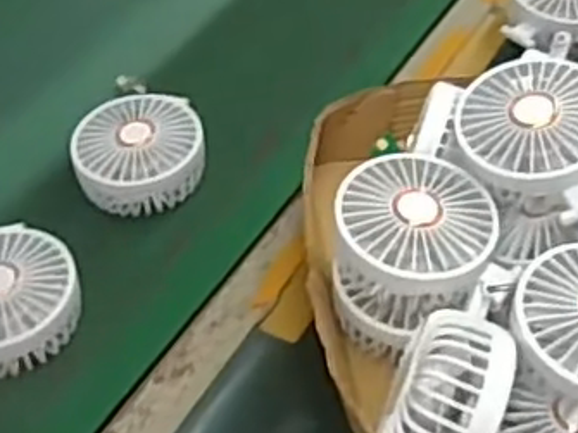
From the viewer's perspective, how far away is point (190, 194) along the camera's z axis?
66.7 cm

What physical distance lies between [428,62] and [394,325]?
0.278 m

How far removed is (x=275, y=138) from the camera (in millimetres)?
692

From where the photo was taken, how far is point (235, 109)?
709 mm

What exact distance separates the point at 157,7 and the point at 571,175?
42.5 centimetres

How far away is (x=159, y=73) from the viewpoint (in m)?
0.744

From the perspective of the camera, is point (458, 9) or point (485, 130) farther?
point (458, 9)

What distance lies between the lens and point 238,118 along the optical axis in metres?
0.704

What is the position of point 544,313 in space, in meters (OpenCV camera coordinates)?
(0.126, 0.047, 0.489)

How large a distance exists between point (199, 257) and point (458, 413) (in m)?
0.240

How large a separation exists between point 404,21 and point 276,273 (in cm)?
26.9

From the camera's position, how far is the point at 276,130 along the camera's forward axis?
69.7cm

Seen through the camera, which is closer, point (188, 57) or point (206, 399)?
point (206, 399)

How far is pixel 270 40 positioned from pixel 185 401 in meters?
0.307

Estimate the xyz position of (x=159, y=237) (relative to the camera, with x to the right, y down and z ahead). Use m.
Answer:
(-0.087, 0.013, 0.658)

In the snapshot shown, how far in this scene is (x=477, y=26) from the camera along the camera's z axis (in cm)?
76.4

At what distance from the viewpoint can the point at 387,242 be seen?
51.3 cm

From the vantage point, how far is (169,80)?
73.5cm

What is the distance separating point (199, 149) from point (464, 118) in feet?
0.634

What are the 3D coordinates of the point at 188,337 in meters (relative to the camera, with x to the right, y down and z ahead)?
(-0.059, 0.070, 0.586)
